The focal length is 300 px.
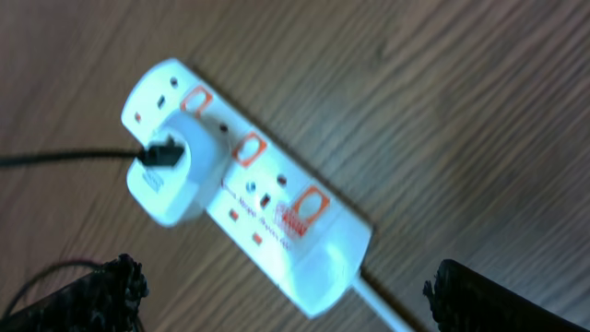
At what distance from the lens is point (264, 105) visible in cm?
21.9

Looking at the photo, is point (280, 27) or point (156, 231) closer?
point (280, 27)

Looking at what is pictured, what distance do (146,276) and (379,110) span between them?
0.23 m

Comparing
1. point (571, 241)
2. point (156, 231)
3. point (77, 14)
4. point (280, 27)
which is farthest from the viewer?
point (77, 14)

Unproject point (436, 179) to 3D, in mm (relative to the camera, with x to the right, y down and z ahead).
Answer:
(88, 9, 182)

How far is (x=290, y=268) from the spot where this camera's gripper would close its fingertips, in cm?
9.5

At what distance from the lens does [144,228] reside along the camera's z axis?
25.5cm

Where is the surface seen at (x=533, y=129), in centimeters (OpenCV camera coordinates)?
(13.6, -2.0, 16.7)

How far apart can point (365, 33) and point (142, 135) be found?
0.580 feet

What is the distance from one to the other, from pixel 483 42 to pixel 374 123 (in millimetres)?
77

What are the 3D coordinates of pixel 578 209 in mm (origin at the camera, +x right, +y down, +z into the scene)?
(154, 24, 160)

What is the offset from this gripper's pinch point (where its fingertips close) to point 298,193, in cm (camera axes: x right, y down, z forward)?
(0.4, -1.7, 9.1)

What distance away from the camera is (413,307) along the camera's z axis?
18.5cm

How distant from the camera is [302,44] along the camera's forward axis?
0.21 metres

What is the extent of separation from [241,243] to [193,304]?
3.37 inches

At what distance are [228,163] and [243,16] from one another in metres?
0.12

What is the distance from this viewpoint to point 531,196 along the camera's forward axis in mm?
166

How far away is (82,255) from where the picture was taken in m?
0.28

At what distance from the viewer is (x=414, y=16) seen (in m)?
0.19

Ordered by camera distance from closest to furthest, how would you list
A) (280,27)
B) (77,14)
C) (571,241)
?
1. (571,241)
2. (280,27)
3. (77,14)

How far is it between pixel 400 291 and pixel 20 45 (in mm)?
428

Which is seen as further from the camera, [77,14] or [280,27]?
[77,14]

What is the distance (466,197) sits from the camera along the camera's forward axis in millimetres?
177

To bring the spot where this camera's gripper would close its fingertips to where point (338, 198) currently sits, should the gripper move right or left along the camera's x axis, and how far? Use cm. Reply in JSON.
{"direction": "right", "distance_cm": 3.1}

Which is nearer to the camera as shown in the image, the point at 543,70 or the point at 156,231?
the point at 543,70

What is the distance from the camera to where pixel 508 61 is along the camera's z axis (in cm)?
17.1

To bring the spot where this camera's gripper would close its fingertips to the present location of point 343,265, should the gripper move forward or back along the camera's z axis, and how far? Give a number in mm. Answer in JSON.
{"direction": "forward", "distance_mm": 79}
